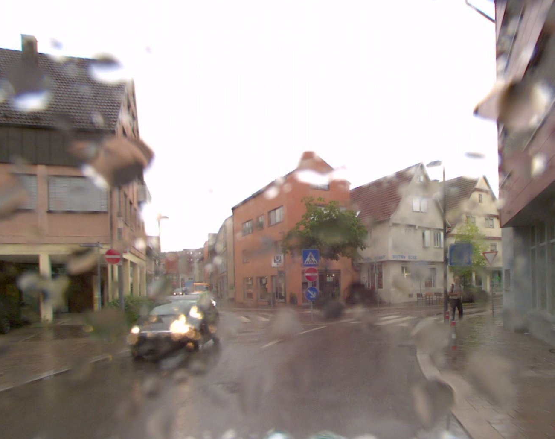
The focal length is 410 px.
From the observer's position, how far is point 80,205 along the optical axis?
18.8 metres

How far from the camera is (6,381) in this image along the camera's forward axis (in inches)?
299

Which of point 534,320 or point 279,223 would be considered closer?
point 534,320

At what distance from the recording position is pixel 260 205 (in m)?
39.8

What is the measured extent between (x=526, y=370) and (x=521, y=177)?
4.98 m

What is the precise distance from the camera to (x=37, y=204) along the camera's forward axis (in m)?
18.3

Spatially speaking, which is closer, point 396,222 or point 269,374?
point 269,374

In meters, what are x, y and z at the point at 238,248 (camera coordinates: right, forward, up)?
(-4.05, 45.37, -3.32)

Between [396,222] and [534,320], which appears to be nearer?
[534,320]

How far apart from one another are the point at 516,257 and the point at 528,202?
175 inches

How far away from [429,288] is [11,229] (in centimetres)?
2986

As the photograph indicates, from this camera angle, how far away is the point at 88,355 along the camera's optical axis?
10.6 m

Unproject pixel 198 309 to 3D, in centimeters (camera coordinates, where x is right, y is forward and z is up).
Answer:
(-185, 974, -215)

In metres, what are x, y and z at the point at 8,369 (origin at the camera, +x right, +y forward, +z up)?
(-5.94, 9.09, -3.30)

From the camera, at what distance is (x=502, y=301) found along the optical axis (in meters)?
13.6

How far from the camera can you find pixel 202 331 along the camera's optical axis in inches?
390

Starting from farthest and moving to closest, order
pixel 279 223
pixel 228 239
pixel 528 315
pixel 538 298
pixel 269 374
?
pixel 228 239 → pixel 279 223 → pixel 528 315 → pixel 538 298 → pixel 269 374

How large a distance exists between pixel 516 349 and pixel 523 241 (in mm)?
4903

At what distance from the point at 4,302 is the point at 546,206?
769 inches

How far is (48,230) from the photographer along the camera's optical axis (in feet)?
60.2

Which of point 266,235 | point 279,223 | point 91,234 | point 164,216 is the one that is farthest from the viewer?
point 266,235

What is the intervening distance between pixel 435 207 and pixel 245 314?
20.8 m

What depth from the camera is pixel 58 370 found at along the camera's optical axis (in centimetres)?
856
